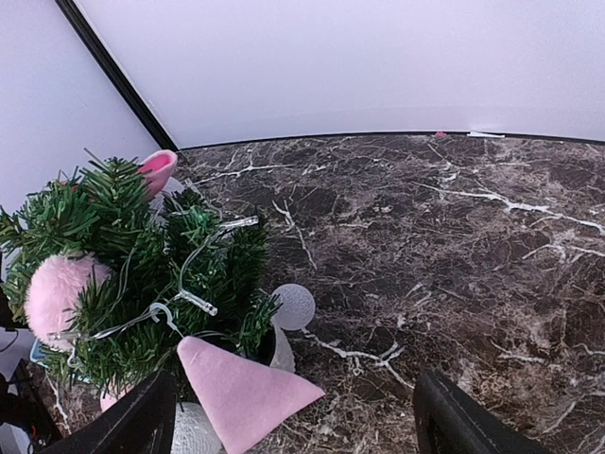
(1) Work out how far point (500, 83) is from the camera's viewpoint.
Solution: ~0.392 meters.
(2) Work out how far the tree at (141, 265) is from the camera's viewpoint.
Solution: ~0.172 meters.
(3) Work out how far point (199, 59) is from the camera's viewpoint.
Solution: ~0.605 meters.
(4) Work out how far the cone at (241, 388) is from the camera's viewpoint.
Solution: ~0.175 meters.
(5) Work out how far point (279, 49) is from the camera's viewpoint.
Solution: ~0.521 meters.
